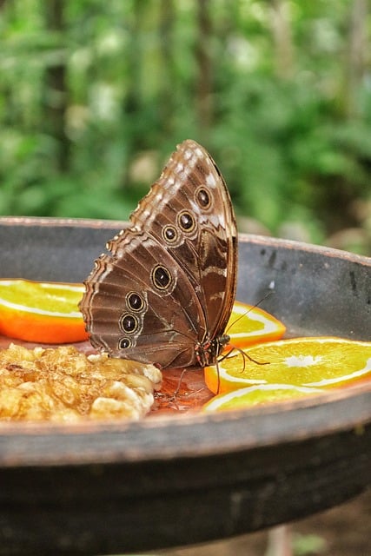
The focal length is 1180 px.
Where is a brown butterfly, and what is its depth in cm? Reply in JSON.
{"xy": [168, 270], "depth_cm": 44.5}
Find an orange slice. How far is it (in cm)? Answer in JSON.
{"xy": [257, 396], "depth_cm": 39.1}
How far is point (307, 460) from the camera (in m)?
0.334
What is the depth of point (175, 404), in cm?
42.4
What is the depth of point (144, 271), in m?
0.450
